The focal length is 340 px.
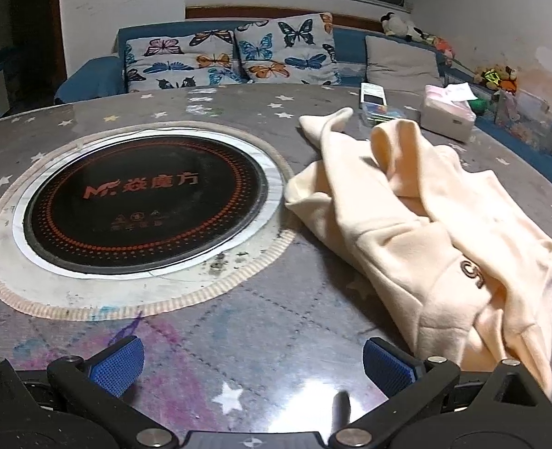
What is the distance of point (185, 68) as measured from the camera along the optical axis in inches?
65.09

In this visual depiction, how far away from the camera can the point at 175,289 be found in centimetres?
20.6

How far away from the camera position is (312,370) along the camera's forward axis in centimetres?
16.8

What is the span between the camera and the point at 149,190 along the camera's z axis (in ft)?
0.988

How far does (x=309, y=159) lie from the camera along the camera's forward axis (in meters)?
0.363

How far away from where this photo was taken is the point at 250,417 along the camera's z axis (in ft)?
0.471

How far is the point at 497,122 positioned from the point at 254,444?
2356 millimetres

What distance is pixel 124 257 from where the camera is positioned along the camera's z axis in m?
0.228

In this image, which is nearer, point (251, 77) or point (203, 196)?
point (203, 196)

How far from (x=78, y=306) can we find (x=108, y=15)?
2128mm

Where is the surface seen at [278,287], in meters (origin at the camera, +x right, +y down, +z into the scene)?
(0.002, 0.040, 0.214)

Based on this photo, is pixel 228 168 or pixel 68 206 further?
pixel 228 168

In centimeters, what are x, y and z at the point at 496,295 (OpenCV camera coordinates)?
(13.7, 4.0, 17.5)

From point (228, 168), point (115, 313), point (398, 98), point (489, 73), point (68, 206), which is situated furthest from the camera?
point (489, 73)

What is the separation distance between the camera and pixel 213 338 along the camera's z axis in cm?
17.9

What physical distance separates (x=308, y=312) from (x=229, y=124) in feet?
0.994

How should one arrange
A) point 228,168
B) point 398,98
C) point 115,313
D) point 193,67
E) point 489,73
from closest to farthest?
point 115,313 → point 228,168 → point 398,98 → point 193,67 → point 489,73

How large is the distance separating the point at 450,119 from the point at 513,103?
70.02 inches

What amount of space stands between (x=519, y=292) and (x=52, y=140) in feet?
1.728

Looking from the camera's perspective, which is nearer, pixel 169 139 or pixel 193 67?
pixel 169 139

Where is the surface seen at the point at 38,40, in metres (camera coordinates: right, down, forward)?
(-2.438, -2.046, 2.573)

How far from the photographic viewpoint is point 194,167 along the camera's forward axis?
1.118 ft

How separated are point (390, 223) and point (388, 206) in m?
0.024
